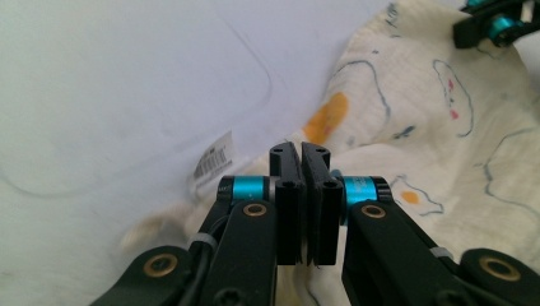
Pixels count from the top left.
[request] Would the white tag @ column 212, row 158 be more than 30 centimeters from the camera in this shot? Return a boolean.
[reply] false
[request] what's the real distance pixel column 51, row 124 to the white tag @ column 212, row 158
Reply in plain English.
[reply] The segment joining pixel column 51, row 124 and the white tag @ column 212, row 158 has a length of 7.9 centimeters.
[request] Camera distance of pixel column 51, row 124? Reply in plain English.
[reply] Looking through the camera, pixel column 51, row 124 is about 13.2 centimeters away.
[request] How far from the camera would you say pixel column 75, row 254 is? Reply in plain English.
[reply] The z-distance from the camera to pixel column 75, row 254 is 10.9 centimeters.
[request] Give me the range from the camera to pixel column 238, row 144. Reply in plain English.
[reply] Measured from the camera, pixel column 238, row 144 is 15.0 centimeters away.
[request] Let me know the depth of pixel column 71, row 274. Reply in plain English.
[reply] From the lens, pixel column 71, row 274 is about 10.5 centimeters away.
